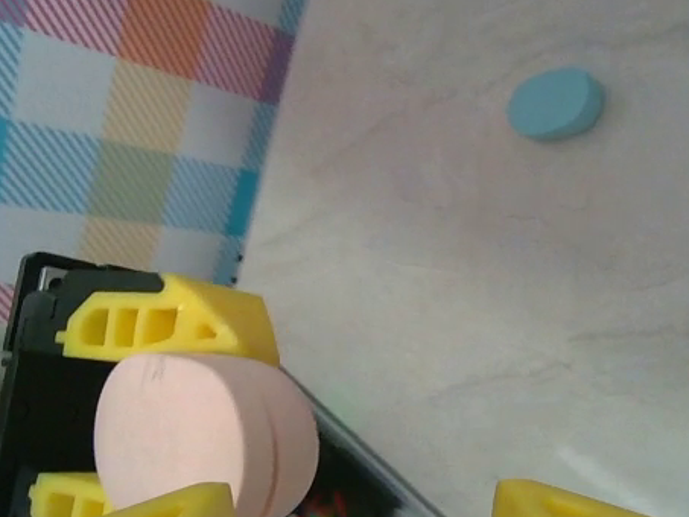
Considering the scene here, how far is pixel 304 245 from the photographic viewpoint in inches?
24.44

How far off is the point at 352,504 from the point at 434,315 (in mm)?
182

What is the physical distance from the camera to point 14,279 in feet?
2.116

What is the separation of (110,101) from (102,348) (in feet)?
1.803

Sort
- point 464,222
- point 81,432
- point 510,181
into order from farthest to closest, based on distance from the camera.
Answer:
1. point 464,222
2. point 510,181
3. point 81,432

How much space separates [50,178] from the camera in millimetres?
636

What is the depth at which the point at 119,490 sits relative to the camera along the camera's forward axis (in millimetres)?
139

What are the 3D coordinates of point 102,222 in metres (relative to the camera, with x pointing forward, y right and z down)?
(0.684, -0.275, -0.040)

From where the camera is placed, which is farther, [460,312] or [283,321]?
[283,321]

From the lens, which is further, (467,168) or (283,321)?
(283,321)

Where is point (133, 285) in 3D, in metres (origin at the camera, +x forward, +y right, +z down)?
(0.168, -0.059, 0.008)

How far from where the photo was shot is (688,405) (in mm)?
325

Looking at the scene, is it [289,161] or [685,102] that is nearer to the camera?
[685,102]

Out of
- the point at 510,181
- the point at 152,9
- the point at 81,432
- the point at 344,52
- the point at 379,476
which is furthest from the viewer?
the point at 152,9

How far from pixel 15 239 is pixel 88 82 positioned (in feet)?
0.597

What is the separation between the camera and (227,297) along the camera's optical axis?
6.65 inches

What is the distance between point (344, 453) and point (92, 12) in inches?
19.65

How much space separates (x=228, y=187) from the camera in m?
0.765

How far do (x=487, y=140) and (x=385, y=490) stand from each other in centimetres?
29.6

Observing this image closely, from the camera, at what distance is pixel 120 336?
0.167 m

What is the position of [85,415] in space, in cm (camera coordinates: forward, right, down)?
(19.2, -8.4, 5.1)

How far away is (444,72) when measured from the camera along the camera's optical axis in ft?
1.618

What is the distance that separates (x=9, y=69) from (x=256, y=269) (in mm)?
314
